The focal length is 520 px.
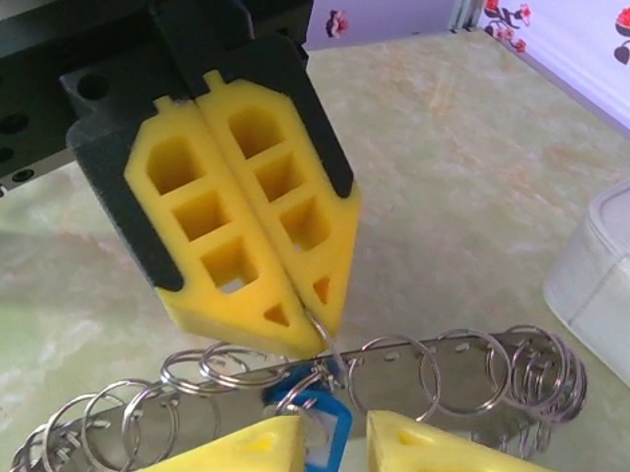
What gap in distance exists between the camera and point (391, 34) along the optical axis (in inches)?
33.23

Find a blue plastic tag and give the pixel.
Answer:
[320,439]

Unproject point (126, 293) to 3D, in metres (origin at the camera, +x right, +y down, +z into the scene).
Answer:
(-0.145, 0.044, 0.403)

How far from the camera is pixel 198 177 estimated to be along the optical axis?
11.3cm

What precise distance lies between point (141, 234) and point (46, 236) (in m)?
0.381

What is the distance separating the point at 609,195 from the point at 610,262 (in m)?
0.063

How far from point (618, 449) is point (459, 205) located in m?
0.249

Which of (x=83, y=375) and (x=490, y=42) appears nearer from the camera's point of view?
(x=83, y=375)

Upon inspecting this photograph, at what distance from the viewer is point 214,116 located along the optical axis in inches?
4.31

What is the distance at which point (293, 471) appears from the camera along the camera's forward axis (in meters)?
0.075

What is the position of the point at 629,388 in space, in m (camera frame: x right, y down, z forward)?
(0.237, 0.115, 0.384)

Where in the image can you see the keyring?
(456, 375)

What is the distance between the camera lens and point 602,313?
381mm

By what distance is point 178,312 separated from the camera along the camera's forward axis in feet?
0.359

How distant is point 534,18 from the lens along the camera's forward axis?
74.9 centimetres

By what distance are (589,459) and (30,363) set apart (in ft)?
1.262

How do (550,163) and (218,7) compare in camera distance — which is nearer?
(218,7)

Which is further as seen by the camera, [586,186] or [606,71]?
[606,71]

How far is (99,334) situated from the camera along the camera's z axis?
376 mm
